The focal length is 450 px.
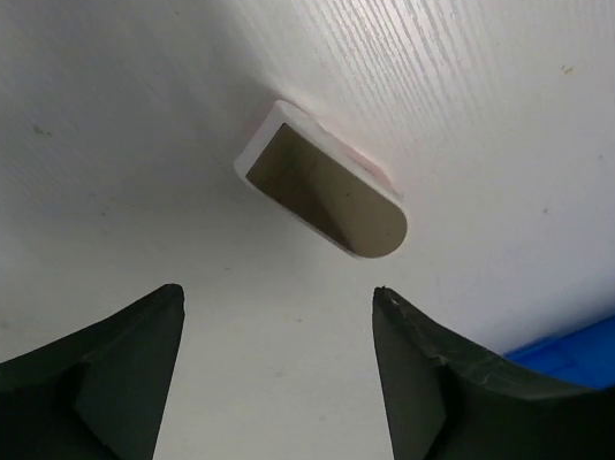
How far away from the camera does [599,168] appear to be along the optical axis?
0.683 ft

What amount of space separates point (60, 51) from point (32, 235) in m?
0.078

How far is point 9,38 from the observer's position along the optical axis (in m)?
0.145

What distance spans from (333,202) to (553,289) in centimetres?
16.0

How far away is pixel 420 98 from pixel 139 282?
145 millimetres

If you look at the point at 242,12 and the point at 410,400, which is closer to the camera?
the point at 410,400

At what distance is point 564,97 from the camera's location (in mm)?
186

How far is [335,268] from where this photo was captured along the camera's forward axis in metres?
0.218

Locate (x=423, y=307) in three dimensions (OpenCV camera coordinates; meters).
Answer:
(0.061, 0.041, 0.241)

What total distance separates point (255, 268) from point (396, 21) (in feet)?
0.388

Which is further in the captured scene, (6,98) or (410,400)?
(6,98)

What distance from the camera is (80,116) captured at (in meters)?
0.162

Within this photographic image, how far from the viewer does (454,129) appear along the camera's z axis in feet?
0.613

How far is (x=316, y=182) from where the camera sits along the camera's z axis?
154 mm

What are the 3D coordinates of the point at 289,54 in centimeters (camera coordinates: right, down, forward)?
(-0.6, -6.2, 16.1)

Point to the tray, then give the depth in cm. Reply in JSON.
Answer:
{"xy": [613, 338], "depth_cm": 25.6}

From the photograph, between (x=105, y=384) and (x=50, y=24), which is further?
(x=50, y=24)

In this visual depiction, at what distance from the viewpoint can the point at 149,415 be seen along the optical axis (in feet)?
0.377
